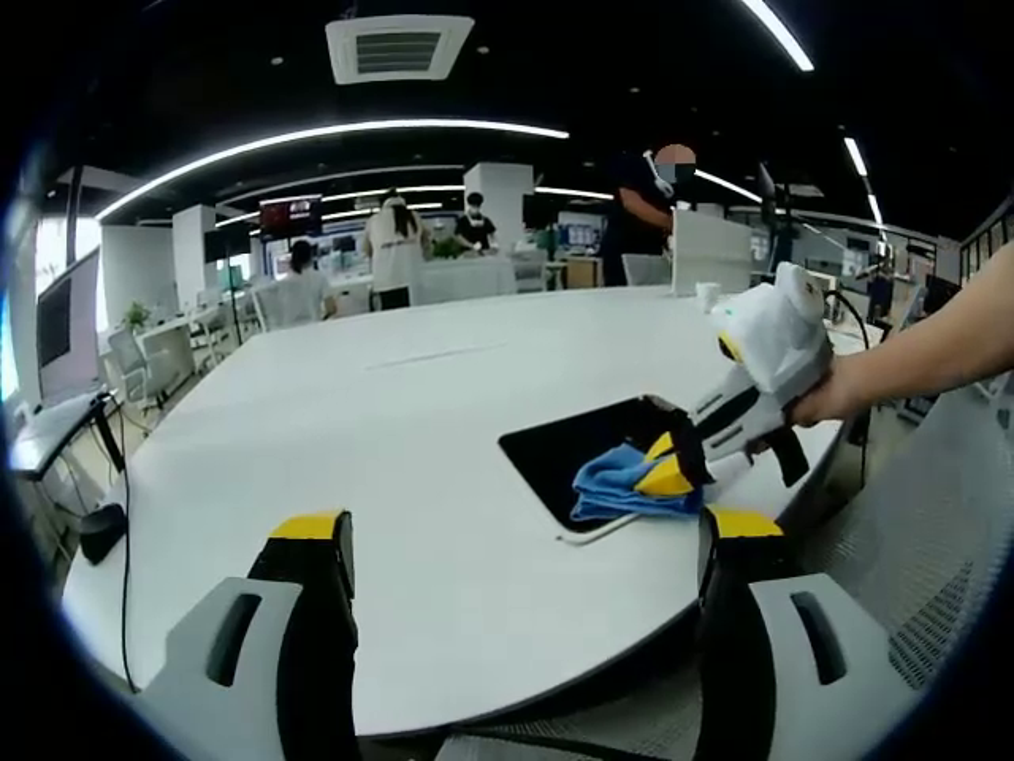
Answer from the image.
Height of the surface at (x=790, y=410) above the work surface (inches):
4.4
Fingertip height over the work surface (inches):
4.3
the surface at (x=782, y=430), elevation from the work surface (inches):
3.9
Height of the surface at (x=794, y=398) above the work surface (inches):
4.8
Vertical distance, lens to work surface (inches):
7.9
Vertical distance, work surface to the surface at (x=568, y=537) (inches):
0.0
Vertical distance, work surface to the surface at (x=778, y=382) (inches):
5.2
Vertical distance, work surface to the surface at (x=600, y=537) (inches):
0.0
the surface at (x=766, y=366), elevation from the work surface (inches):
5.6
